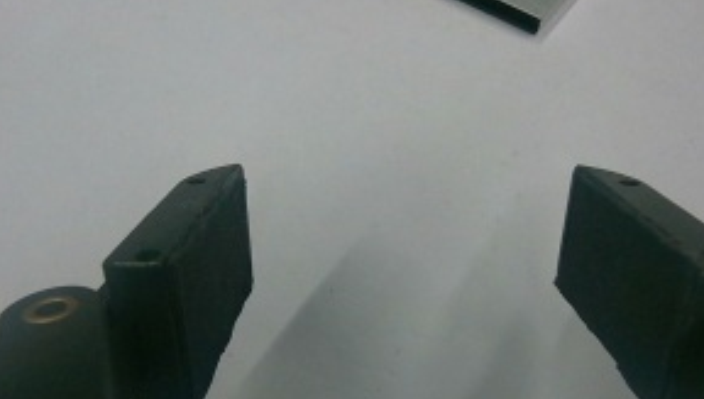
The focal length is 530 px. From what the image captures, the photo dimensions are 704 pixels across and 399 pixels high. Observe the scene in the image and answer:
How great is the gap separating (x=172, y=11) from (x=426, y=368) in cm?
13.5

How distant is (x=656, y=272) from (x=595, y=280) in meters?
0.01

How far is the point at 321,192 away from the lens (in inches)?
5.25

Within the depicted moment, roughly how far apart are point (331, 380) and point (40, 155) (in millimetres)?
100

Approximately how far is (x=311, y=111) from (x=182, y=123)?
3.6 cm

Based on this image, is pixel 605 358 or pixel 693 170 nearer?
pixel 605 358

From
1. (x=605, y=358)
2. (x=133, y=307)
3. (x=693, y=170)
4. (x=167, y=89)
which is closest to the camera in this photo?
(x=133, y=307)

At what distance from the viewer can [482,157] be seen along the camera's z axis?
0.14 meters

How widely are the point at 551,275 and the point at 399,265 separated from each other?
3.5 cm

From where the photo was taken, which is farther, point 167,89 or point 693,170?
point 167,89

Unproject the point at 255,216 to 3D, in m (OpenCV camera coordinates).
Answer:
(-0.023, 0.004, 0.130)

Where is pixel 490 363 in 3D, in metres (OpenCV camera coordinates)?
(0.029, 0.034, 0.109)

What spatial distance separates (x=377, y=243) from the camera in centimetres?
12.5

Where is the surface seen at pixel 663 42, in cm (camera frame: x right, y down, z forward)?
(9.3, -4.7, 15.6)

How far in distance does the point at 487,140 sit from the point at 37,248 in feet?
0.38

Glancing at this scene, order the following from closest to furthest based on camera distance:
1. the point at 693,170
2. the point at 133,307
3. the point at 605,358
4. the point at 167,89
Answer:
the point at 133,307 < the point at 605,358 < the point at 693,170 < the point at 167,89

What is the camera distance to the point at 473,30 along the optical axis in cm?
16.2

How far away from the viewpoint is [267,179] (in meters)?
0.14

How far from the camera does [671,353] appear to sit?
0.07 metres

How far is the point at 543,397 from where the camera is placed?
104mm

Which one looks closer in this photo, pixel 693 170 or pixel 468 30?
pixel 693 170

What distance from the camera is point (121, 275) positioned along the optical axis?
69 millimetres

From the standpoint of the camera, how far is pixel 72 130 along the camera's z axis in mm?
148
